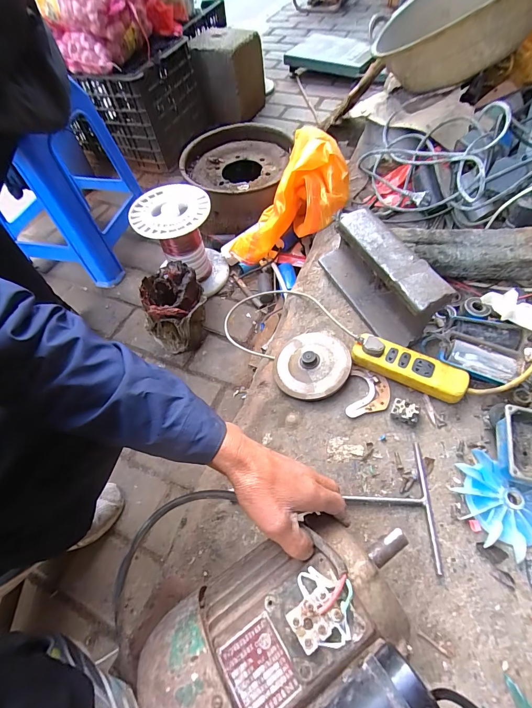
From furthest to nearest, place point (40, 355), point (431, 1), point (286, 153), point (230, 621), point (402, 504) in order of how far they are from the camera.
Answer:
point (286, 153)
point (431, 1)
point (402, 504)
point (230, 621)
point (40, 355)

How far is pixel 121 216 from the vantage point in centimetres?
102.5

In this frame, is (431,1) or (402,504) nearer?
(402,504)

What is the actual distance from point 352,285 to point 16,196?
4.631ft

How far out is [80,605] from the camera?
24.21 inches

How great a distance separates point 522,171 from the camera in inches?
26.07

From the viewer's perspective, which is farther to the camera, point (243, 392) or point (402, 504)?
point (243, 392)

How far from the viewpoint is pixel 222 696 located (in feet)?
0.91

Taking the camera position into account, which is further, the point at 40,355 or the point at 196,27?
the point at 196,27

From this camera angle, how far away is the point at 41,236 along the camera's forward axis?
135.7 centimetres

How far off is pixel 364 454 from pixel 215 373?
439mm

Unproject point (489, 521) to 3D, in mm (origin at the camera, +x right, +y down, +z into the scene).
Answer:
(316, 236, 475)

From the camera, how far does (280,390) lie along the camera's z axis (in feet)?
2.07

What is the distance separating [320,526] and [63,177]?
1.02 metres

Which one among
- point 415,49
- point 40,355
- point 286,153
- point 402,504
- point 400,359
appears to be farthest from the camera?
point 286,153

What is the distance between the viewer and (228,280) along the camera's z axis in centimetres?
102.6

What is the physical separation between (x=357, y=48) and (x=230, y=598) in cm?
215.4

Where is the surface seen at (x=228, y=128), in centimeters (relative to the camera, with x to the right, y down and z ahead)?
(-13.8, -81.9, 122.3)

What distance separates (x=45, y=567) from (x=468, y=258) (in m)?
1.01

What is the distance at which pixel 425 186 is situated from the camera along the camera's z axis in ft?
2.59

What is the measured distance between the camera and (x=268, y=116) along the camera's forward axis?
64.67 inches

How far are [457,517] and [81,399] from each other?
51.7 cm

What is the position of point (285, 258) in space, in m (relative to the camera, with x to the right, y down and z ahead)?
(0.058, -0.280, 0.988)
